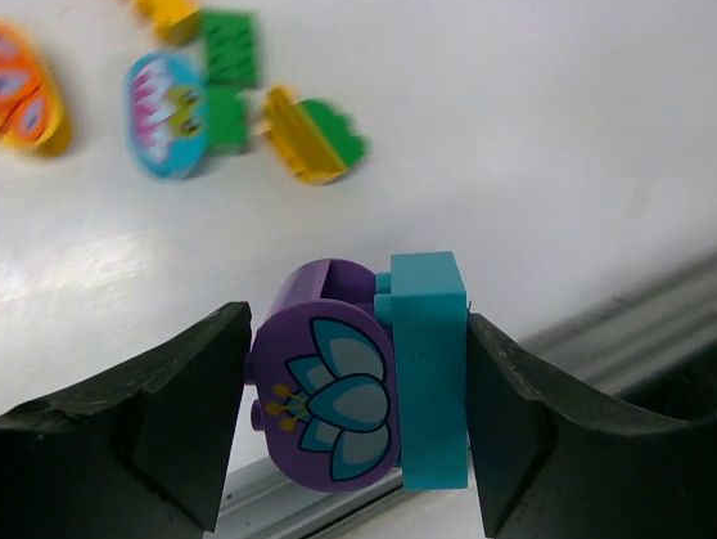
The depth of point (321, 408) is 138mm.
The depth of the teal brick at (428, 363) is 133mm.
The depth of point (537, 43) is 380mm.
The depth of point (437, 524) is 342mm.
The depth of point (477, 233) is 360mm.
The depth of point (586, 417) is 70mm.
